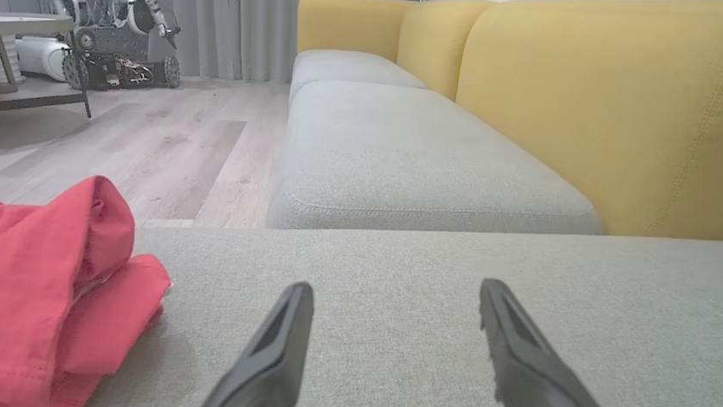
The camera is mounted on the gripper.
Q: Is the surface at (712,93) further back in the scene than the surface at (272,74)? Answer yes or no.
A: No
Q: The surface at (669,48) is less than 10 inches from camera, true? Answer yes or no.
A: No
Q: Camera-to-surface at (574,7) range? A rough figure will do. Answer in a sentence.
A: The depth of the surface at (574,7) is 39 inches.
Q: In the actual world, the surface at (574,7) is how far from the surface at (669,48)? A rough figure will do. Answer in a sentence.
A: Taking depth into account, the surface at (574,7) and the surface at (669,48) are 15 inches apart.
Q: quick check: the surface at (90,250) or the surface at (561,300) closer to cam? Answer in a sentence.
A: Of the surface at (561,300) and the surface at (90,250), the one nearer the lens is the surface at (90,250).
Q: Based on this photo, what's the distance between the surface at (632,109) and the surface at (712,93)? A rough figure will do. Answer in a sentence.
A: Going straight from the surface at (632,109) to the surface at (712,93) covers 5 inches.
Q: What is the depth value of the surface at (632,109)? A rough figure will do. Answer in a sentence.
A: In camera coordinates, the surface at (632,109) has a depth of 28 inches.
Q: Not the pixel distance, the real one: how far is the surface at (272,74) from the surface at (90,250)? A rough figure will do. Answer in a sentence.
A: The segment joining the surface at (272,74) and the surface at (90,250) has a length of 143 inches.
